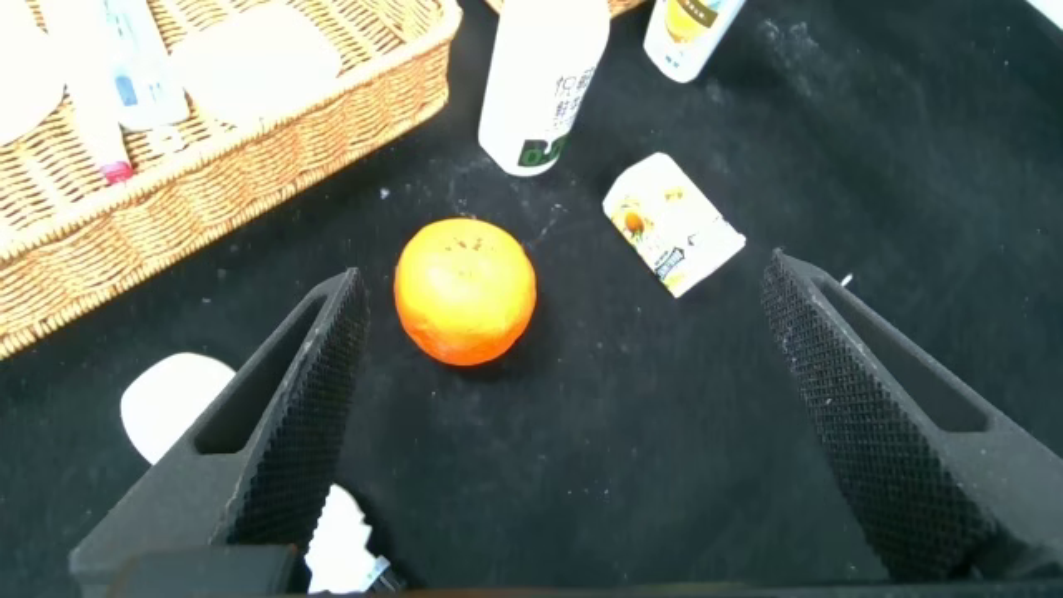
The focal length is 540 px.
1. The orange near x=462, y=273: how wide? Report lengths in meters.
Something like 0.067 m.
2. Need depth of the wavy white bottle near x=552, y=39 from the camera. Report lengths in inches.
It's about 10.6 in away.
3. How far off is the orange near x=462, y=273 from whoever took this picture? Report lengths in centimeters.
24.8 cm.
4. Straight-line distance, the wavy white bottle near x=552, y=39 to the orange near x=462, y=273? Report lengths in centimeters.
That's roughly 12.8 cm.
